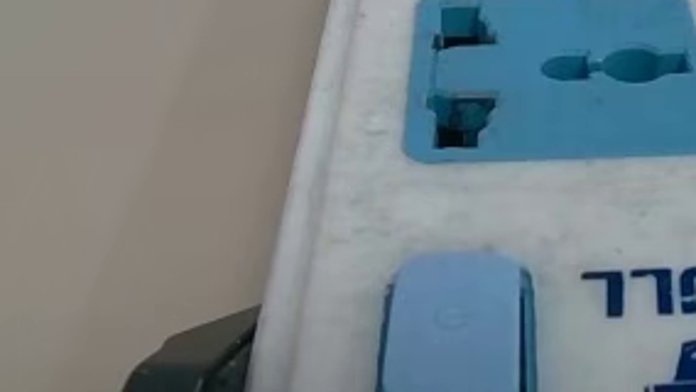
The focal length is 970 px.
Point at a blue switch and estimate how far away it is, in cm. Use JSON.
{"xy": [459, 312], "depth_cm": 7.6}
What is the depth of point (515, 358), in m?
0.07
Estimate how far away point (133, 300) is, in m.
0.13
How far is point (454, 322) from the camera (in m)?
0.07
